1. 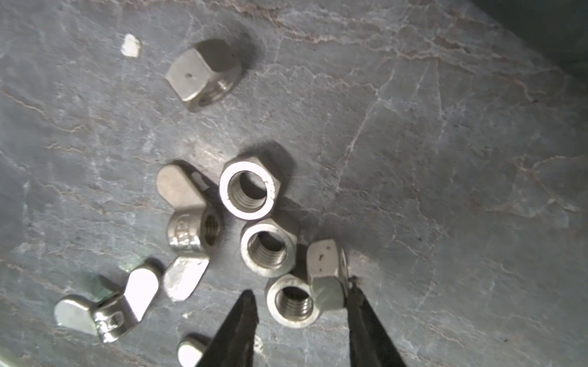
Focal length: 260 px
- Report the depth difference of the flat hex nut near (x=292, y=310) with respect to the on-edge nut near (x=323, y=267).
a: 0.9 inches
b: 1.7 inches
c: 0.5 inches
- a
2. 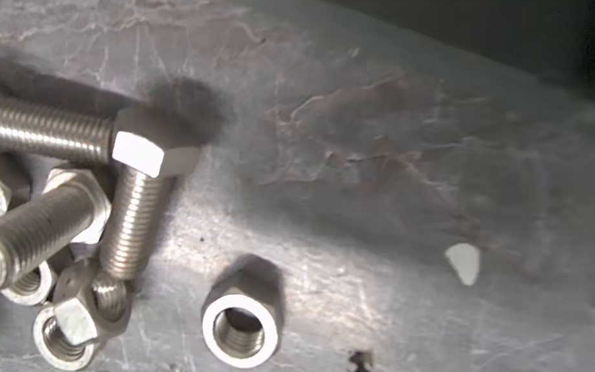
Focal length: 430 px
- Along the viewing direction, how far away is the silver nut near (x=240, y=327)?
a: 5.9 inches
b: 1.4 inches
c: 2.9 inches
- a
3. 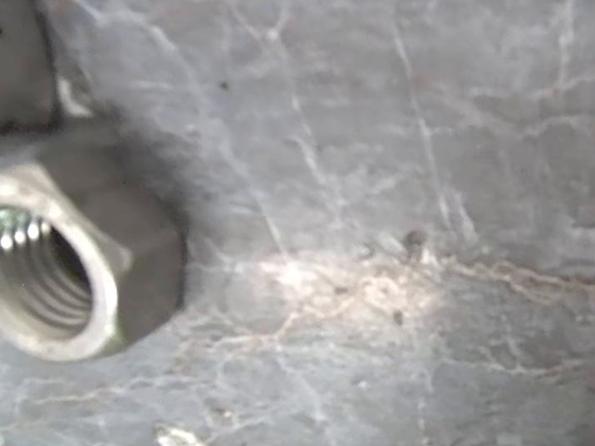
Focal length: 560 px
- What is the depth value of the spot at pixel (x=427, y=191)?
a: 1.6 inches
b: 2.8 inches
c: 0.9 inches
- b
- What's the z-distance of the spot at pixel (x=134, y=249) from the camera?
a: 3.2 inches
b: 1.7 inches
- a
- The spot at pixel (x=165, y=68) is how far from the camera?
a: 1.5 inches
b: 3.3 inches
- b
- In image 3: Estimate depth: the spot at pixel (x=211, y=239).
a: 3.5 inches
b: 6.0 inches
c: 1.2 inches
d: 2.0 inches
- a
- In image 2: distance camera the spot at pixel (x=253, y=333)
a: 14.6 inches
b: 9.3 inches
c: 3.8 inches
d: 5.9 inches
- d
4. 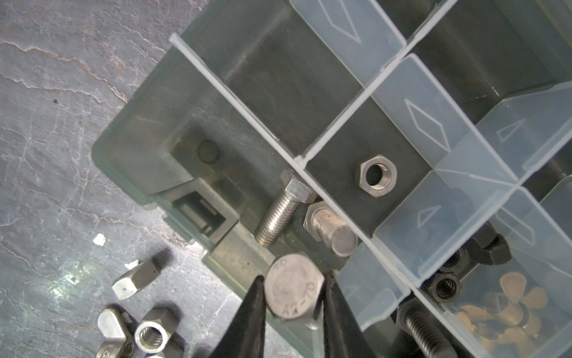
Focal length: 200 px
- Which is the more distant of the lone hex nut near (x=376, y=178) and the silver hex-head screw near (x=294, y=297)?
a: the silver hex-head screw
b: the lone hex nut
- b
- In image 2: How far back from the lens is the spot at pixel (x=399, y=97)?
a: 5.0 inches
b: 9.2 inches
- a
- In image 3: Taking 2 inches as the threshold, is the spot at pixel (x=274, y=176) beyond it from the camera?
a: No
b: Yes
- b
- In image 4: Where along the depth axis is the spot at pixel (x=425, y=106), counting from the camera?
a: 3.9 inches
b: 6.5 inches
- a
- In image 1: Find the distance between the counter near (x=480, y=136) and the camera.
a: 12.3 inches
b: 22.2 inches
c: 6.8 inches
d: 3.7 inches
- d
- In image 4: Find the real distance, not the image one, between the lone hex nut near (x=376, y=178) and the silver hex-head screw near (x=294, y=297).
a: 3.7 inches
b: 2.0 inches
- a
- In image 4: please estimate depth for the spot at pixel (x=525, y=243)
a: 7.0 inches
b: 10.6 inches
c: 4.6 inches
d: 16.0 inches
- c
